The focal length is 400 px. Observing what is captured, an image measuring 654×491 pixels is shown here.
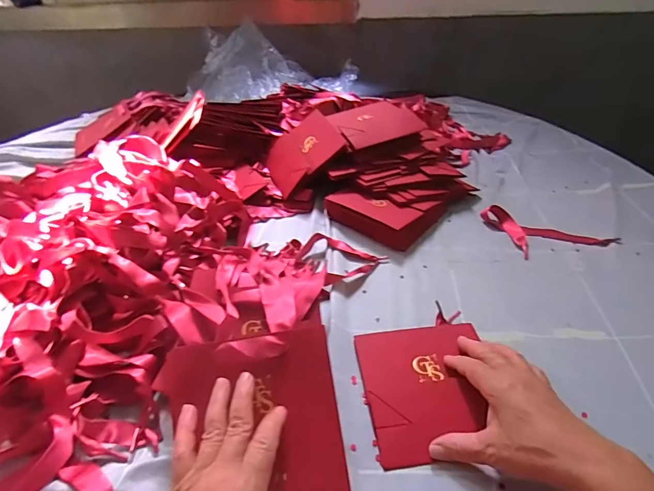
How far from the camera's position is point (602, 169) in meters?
0.76

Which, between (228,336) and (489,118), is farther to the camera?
(489,118)

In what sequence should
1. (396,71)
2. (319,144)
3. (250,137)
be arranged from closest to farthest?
(319,144) < (250,137) < (396,71)

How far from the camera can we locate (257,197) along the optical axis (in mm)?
682

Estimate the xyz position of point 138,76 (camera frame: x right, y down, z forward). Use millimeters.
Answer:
(-712, -638, 1499)

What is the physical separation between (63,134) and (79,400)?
2.954ft

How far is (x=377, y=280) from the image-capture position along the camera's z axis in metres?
0.53

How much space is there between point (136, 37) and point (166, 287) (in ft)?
4.57

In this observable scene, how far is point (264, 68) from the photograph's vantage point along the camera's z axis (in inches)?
45.91

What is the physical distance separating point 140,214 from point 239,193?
205 mm

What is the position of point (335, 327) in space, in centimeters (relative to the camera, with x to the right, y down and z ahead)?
(0.9, 9.5, 45.6)

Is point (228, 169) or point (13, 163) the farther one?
point (13, 163)

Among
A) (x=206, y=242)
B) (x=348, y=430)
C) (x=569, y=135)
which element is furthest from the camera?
(x=569, y=135)

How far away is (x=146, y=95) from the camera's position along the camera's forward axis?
3.113 ft

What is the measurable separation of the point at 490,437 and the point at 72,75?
1814 mm

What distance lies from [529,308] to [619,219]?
0.917ft

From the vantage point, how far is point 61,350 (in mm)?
401

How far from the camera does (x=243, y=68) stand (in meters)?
1.13

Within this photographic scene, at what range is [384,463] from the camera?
34.9cm

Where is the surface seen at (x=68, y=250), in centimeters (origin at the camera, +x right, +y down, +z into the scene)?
(-28.5, 0.5, 43.9)

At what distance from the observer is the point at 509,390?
33.3cm

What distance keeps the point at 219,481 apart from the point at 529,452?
0.753 feet
